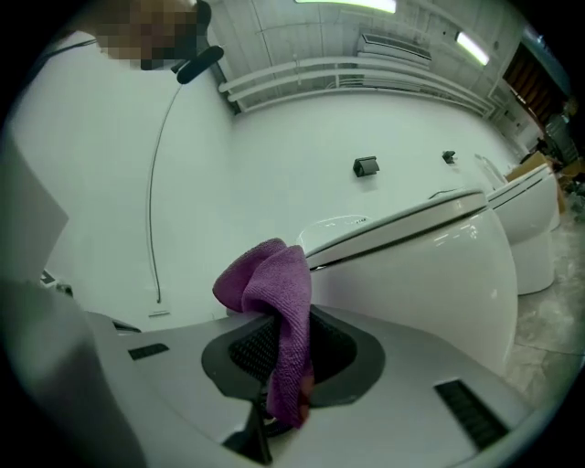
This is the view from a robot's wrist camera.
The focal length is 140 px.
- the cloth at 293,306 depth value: 3.4 in.
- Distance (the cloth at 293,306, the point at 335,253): 2.6 in.
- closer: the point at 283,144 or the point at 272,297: The point at 272,297.
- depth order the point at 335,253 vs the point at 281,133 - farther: The point at 281,133.
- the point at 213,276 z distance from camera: 27.7 in.
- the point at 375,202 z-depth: 35.8 in.
